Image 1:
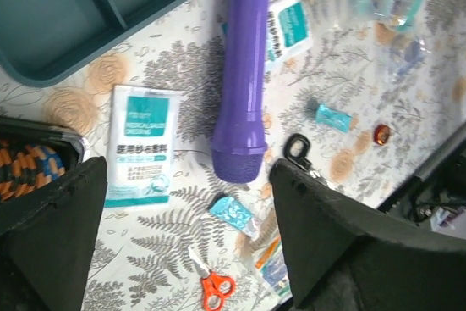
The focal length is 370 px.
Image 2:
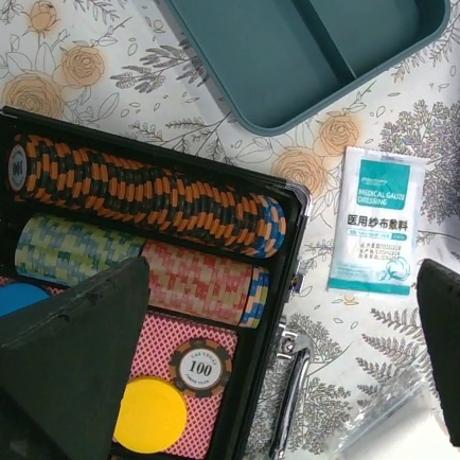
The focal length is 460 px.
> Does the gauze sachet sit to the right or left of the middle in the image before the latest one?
left
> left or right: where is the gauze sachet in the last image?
right
